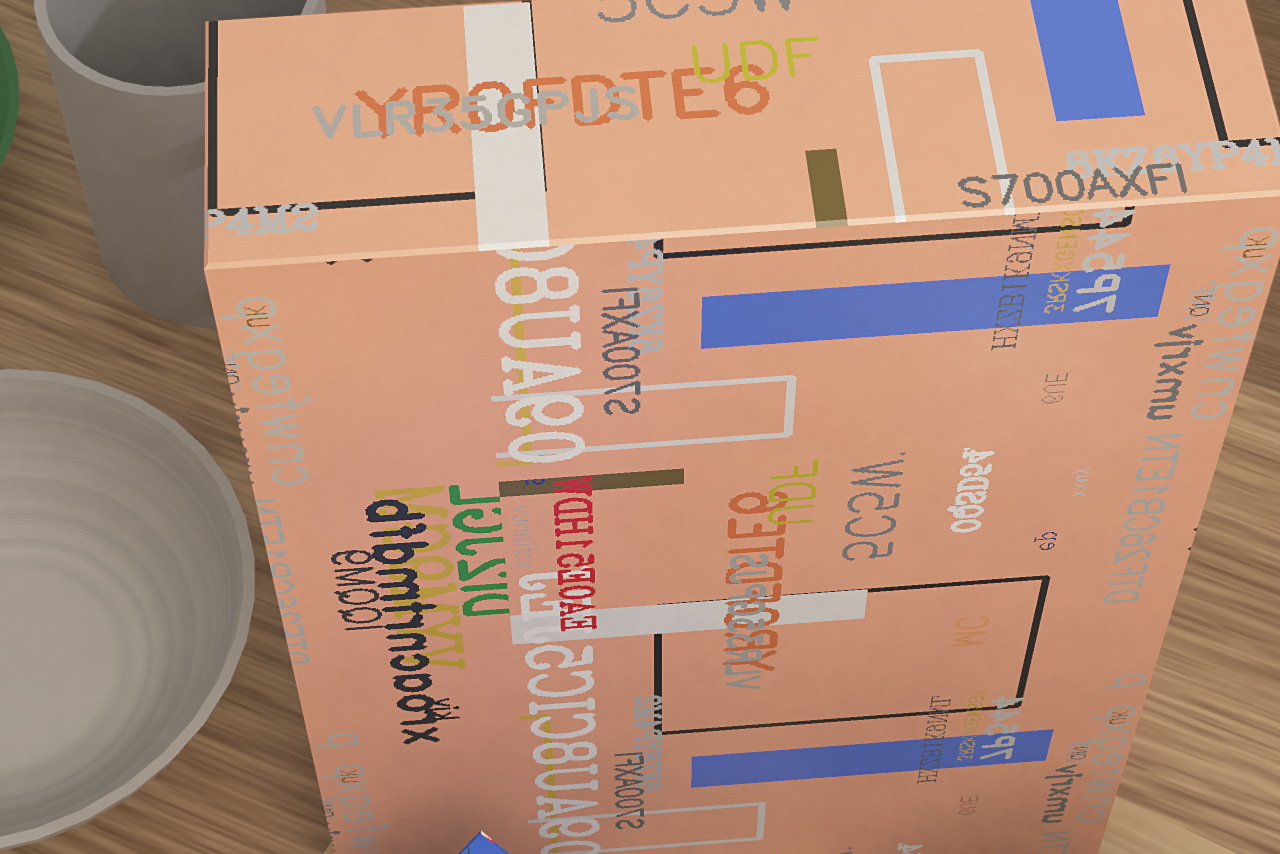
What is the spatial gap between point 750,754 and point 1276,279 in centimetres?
130.1

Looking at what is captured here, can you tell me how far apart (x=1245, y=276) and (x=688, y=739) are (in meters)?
0.192

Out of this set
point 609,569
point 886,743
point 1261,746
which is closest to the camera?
point 609,569

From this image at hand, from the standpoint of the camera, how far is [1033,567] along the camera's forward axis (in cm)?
58.5

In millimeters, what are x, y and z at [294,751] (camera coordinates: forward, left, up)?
(728, 90, -85)

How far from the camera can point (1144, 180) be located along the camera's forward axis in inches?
19.18

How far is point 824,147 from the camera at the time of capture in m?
0.492

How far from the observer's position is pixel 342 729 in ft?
2.032

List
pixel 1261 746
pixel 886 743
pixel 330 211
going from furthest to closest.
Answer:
pixel 1261 746
pixel 886 743
pixel 330 211

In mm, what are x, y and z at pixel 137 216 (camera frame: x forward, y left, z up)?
(767, 138, 58)

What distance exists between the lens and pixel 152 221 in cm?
76.6

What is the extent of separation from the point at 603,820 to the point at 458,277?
0.720 feet

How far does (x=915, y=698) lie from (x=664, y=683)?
0.194 ft

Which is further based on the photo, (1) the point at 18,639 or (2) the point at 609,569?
(1) the point at 18,639

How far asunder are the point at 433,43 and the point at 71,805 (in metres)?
0.277

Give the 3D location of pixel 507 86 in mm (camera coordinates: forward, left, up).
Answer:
(500, 24, 61)

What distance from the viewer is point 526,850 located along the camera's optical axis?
0.678 meters

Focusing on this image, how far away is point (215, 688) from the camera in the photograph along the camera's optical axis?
69.2cm

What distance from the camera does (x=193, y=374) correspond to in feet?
2.610

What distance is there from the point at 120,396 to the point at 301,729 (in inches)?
3.97

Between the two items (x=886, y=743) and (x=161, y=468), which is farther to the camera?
(x=161, y=468)

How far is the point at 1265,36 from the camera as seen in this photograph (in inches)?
78.41
